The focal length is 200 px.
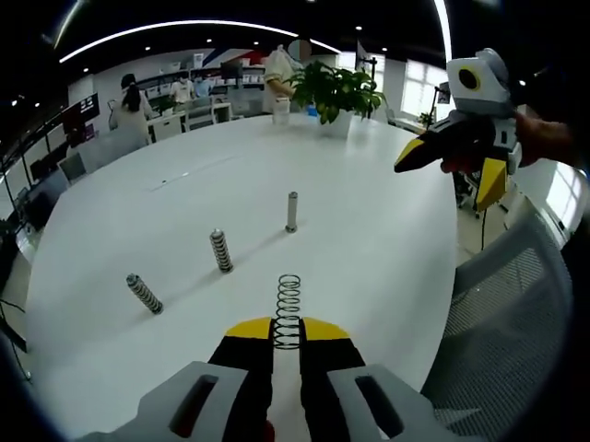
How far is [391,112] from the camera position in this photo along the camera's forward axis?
2595 millimetres

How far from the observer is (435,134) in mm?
146

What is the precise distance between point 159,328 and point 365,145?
2.692 feet

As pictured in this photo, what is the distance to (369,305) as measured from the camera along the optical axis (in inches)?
7.44

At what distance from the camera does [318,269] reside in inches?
8.89

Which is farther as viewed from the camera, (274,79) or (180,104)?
(180,104)

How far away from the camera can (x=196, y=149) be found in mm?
583

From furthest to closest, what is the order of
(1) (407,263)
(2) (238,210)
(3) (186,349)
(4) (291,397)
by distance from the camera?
(2) (238,210)
(1) (407,263)
(3) (186,349)
(4) (291,397)

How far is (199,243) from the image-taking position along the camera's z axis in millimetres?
249

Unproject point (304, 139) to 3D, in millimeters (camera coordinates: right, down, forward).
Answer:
(53, -335, 670)

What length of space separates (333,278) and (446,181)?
611 mm

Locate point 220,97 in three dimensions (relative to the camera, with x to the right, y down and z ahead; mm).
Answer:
(-1686, -3215, 3710)

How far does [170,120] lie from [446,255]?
120.09 inches

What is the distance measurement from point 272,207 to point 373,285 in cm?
19.8

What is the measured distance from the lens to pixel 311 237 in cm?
26.8

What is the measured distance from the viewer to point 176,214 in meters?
0.30

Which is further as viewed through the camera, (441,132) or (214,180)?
(214,180)
